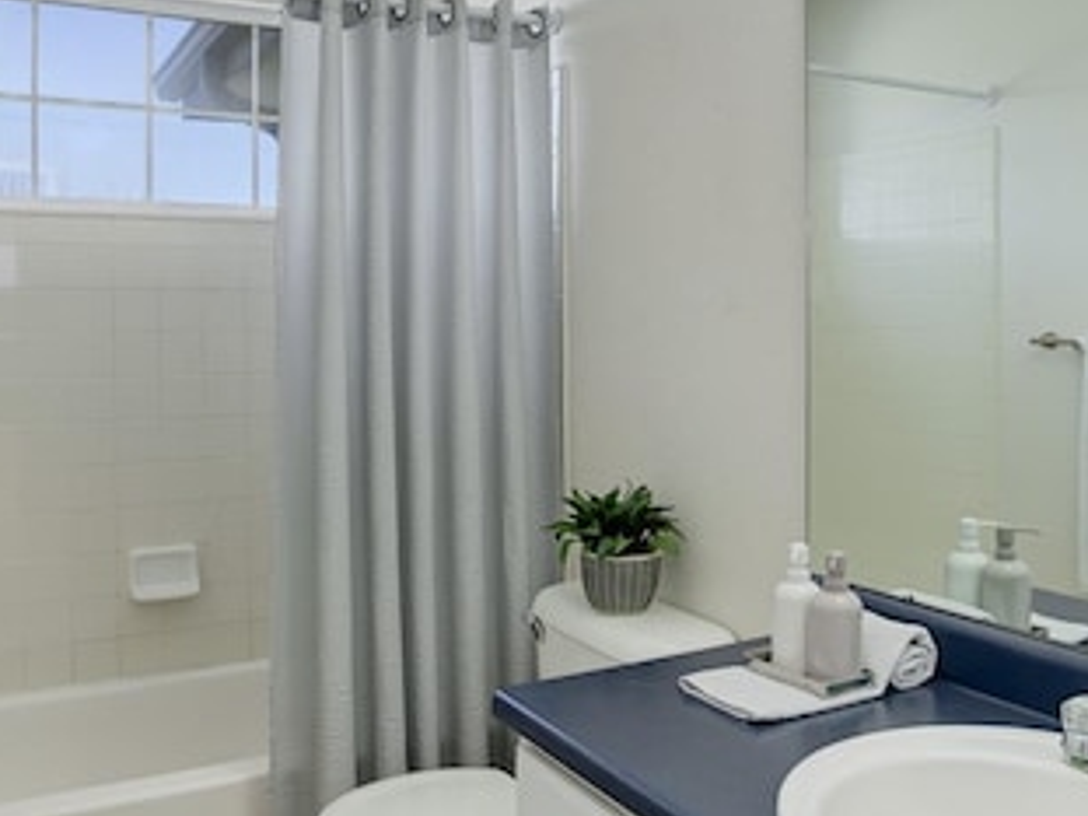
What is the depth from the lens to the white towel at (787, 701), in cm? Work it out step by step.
Edges: (698, 701), (930, 632)
True span parallel to the image plane ~ 33.0 cm
Apparent span = sqrt((930 - 698)**2 + (701 - 632)**2) = 242 px
Focal length ~ 1100 px
Distance from the camera = focal length * true span / apparent span = 1100 * 33.0 / 242 = 150.0 cm
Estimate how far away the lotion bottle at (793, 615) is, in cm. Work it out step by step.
Edges: (804, 541), (780, 670)
True span parallel to the image plane ~ 18.4 cm
Apparent span = sqrt((804 - 780)**2 + (670 - 541)**2) = 131 px
Distance from the camera = focal length * true span / apparent span = 1100 * 18.4 / 131 = 154.5 cm
